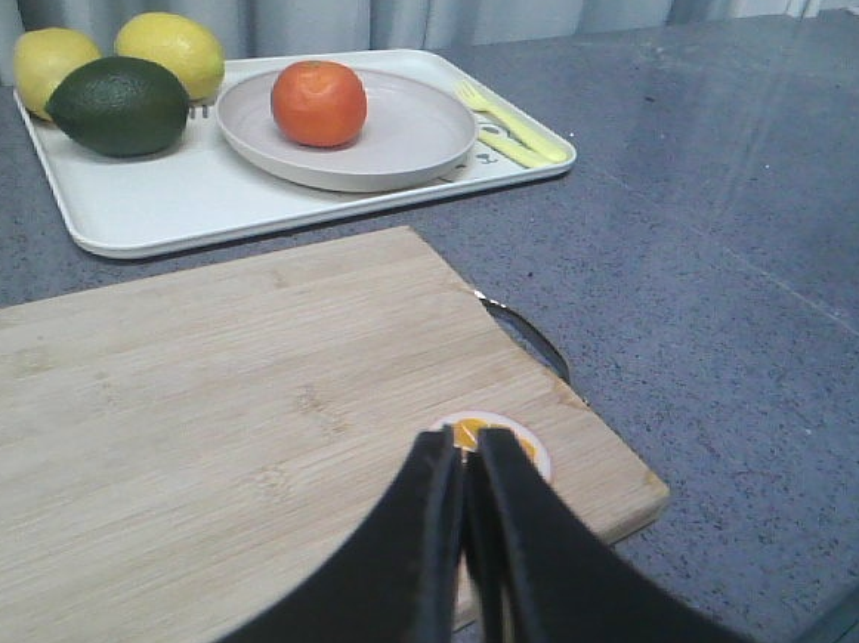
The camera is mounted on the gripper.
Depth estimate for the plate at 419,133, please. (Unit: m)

0.615 meters

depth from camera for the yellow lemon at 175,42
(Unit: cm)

55.2 centimeters

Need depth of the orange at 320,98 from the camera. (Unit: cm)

52.3 centimeters

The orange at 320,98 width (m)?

0.069 meters

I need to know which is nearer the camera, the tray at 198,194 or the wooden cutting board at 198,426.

the wooden cutting board

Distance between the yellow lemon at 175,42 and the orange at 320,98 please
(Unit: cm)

12.9 centimeters

